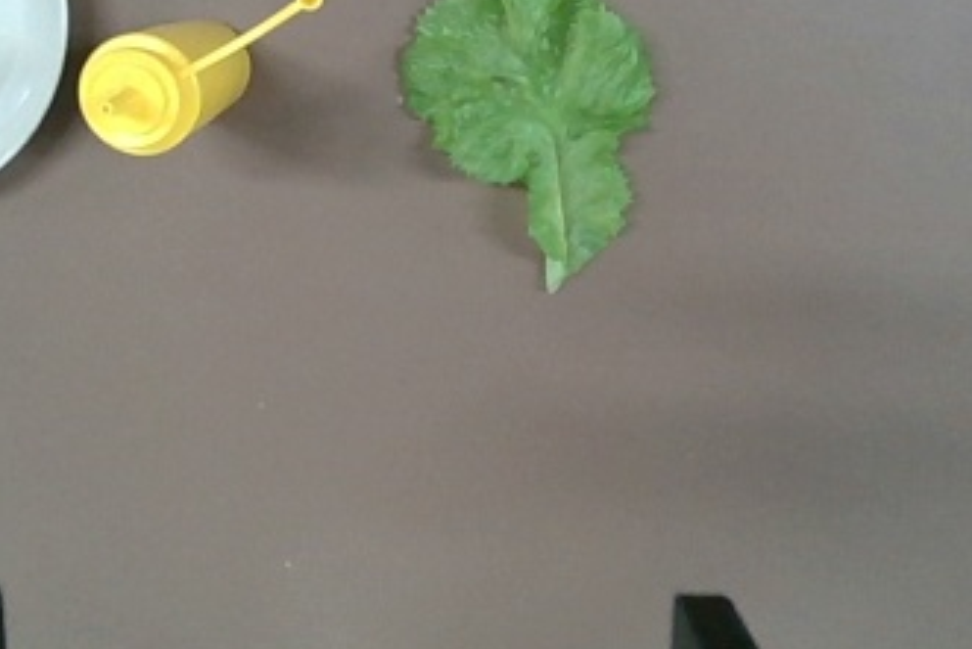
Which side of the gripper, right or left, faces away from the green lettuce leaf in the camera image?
left
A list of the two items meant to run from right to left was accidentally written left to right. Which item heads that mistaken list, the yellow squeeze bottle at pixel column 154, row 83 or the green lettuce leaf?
the yellow squeeze bottle
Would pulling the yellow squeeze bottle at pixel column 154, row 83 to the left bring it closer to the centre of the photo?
no
